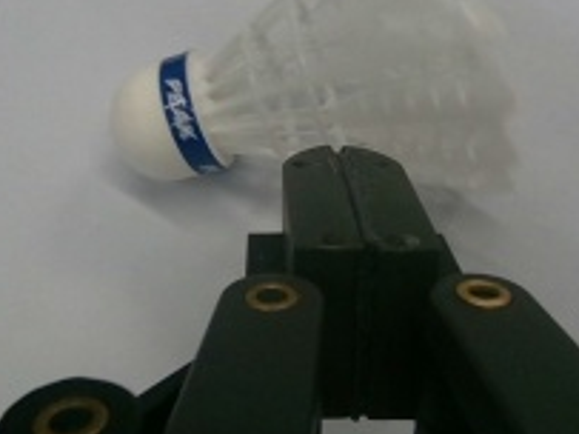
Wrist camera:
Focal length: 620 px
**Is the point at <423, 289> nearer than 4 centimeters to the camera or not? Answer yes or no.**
No

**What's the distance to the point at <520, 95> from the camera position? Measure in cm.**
15.3

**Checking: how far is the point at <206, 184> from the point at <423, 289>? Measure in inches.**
3.0

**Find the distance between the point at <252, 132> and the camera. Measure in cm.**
11.9

